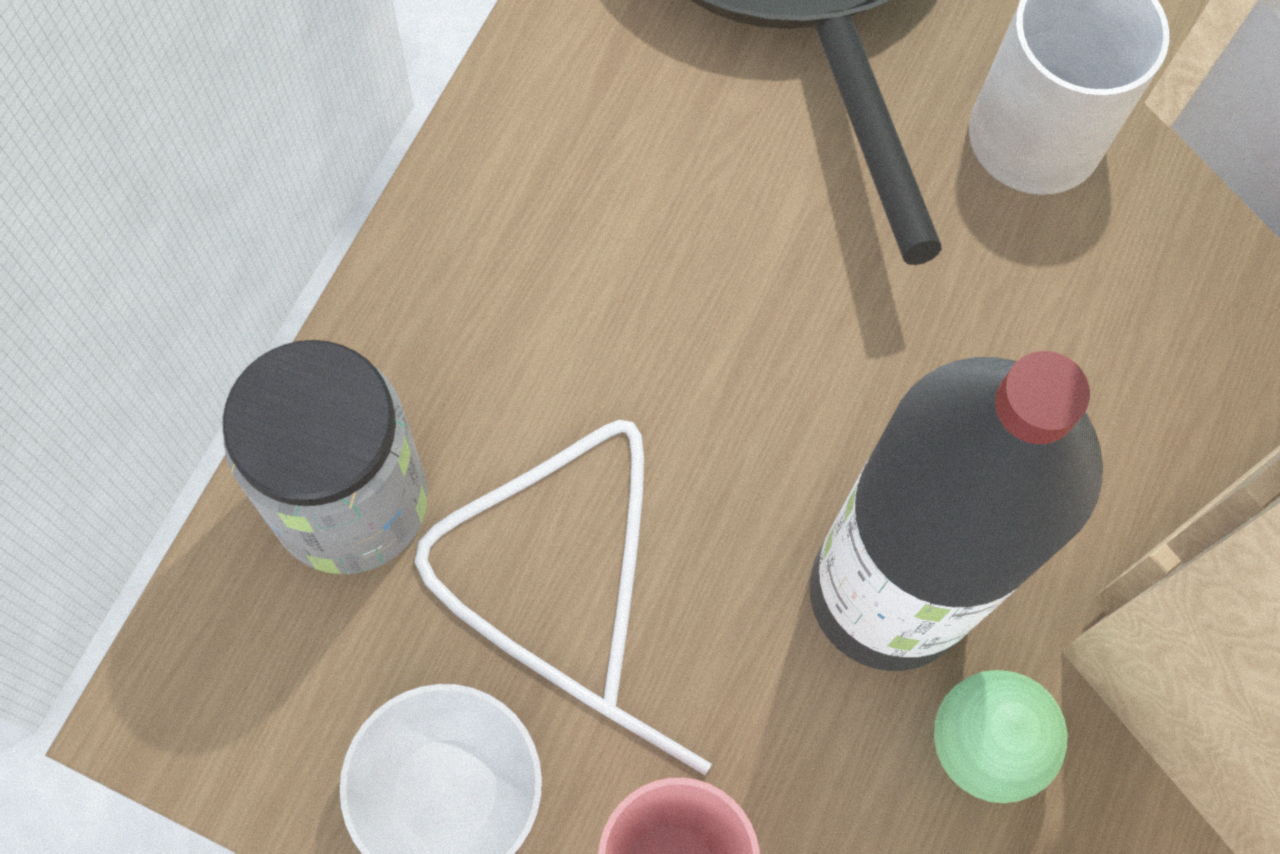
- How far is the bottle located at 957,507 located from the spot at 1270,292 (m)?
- about 0.413 meters
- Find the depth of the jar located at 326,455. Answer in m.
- about 0.722 meters
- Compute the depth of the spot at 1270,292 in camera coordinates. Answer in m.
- about 0.915 meters
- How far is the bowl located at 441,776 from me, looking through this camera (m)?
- about 0.806 meters
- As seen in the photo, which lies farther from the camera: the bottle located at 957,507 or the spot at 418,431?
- the spot at 418,431
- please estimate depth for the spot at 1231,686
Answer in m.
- about 0.697 meters
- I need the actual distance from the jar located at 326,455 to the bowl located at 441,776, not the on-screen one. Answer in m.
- about 0.192 meters
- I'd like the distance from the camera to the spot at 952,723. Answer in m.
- about 0.777 meters
